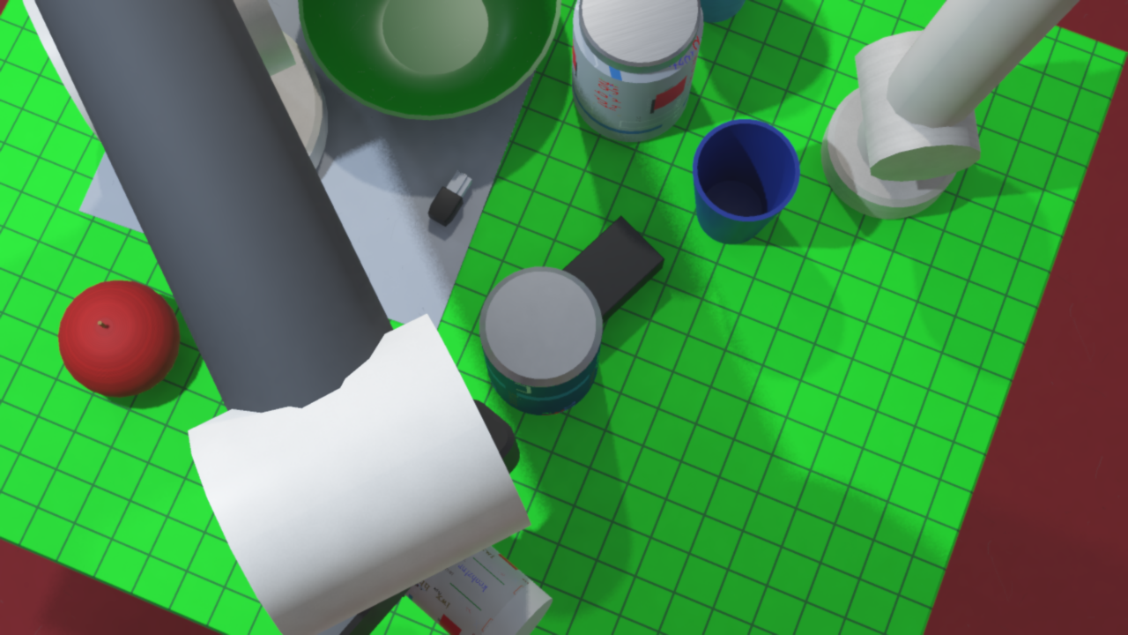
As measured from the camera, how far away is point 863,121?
1019 mm

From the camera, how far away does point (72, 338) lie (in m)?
0.972

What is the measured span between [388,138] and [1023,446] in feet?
3.885

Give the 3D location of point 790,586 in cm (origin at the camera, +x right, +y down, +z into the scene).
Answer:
(14.6, 17.3, 100.2)

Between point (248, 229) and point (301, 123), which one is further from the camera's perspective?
point (301, 123)

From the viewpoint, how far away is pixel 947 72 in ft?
2.853

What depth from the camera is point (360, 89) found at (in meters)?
1.044

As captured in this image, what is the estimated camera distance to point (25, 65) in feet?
3.550

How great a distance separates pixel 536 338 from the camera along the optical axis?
3.039 ft

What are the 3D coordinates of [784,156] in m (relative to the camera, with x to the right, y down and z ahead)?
(0.140, -0.102, 0.989)

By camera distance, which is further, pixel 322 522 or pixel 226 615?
pixel 226 615

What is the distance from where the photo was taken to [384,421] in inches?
26.24

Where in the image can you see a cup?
(743, 179)

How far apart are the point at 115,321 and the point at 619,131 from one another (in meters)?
0.351

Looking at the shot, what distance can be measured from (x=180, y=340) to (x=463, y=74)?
0.866ft

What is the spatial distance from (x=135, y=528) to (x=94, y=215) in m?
0.215

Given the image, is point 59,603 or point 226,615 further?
point 59,603

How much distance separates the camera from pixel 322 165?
1064 millimetres

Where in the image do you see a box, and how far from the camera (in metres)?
(616,265), 1.024 metres
